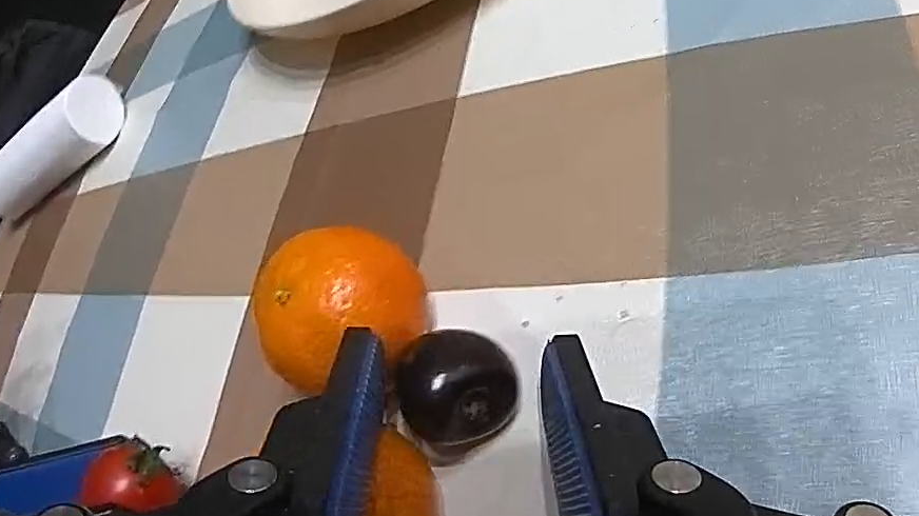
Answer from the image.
**Which is farther from the spot the photo was taken from, the dark plum @ (460, 384) or the white paper roll @ (52, 145)? Reply in plain English.**
The farther one is the white paper roll.

**Would a 3.9 centimetres slot accommodate the dark plum @ (460, 384) widthwise? Return a boolean.**
True

**The oranges @ (341, 305) — depth? Reply in plain English.**
13.8 centimetres from the camera.

